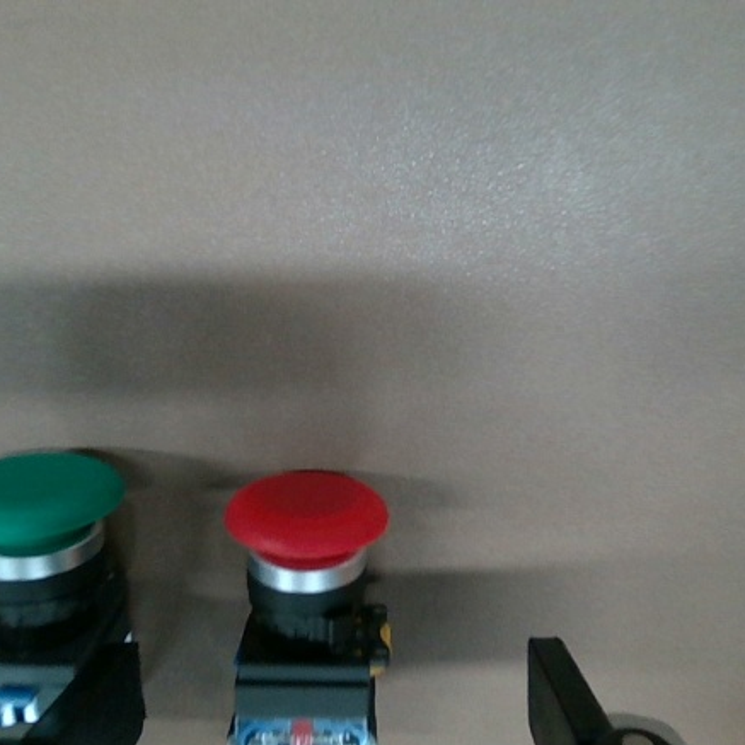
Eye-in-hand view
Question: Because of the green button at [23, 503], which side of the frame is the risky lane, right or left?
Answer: left

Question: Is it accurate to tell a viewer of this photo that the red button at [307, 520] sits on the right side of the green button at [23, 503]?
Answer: yes

